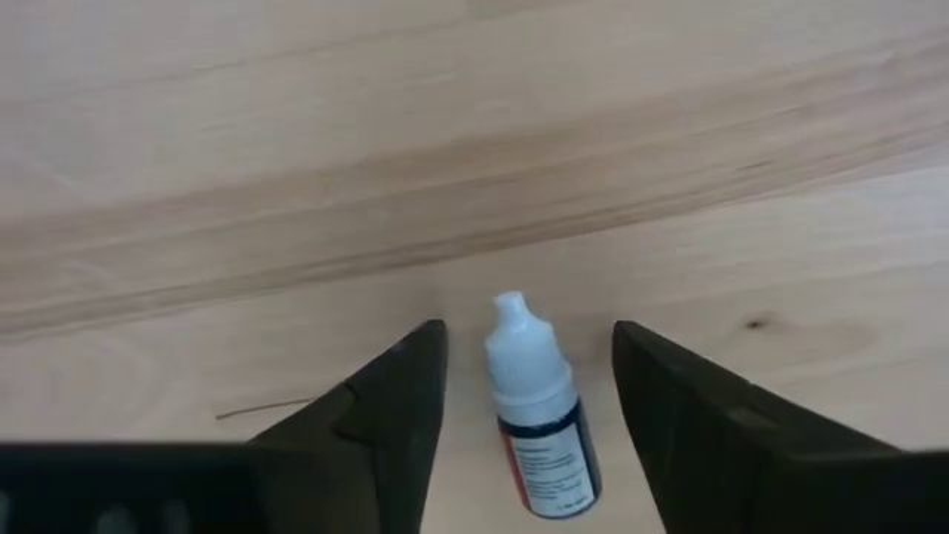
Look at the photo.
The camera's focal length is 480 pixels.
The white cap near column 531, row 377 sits 1.9 cm from the gripper's fingertips.
